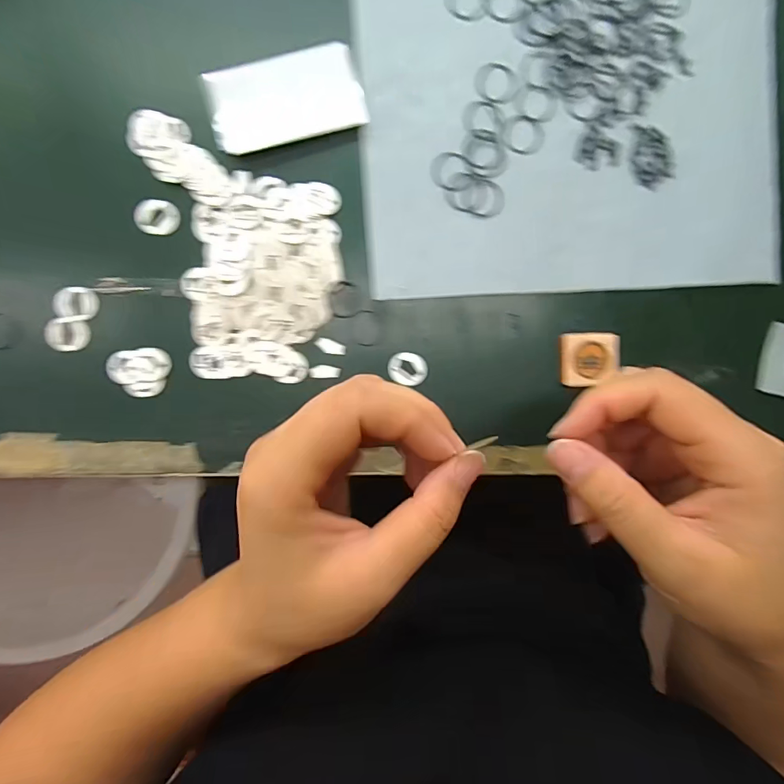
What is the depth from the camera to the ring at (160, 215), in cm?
23.3
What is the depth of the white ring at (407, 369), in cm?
24.4
